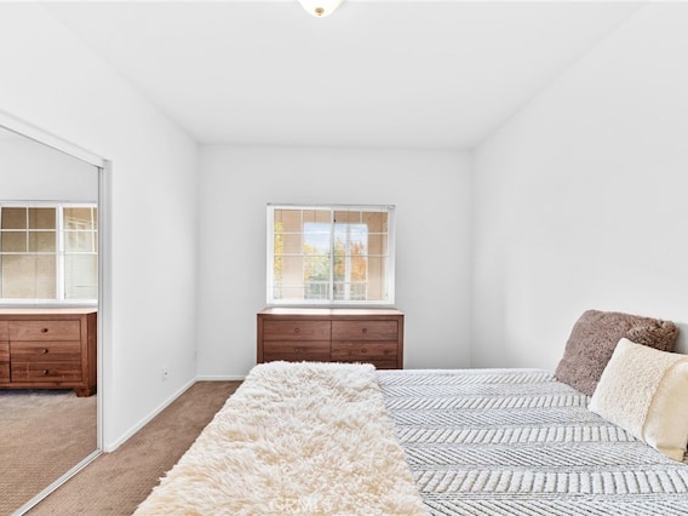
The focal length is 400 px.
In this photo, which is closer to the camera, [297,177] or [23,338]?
[23,338]

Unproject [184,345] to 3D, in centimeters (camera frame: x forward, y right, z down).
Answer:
(402, -157, 87)

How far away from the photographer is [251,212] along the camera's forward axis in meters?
4.38

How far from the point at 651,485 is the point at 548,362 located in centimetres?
183

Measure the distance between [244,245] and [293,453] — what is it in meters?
3.32

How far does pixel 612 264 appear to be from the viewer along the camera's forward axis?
2.22 m

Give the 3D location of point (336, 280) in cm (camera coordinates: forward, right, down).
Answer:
(447, -9, 25)

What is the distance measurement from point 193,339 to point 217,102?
2396 millimetres

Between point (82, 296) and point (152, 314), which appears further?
point (152, 314)

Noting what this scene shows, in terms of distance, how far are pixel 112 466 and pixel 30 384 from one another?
2.54 feet

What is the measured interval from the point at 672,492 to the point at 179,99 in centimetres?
356

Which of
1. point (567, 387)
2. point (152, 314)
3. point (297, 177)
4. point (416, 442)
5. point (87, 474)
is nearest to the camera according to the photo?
point (416, 442)

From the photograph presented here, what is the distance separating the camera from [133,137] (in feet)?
9.90

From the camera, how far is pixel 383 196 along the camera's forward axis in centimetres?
440

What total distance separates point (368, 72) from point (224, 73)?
3.15ft

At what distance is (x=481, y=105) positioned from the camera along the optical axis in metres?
3.22

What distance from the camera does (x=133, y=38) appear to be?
7.59ft

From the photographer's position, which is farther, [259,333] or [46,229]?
[259,333]

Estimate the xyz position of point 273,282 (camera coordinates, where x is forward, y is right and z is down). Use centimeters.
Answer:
(443, -77, 27)

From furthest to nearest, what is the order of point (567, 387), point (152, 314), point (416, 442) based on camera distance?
point (152, 314) → point (567, 387) → point (416, 442)

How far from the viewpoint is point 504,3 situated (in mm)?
1948

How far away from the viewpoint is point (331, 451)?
50.9 inches

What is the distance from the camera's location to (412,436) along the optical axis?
1.46m
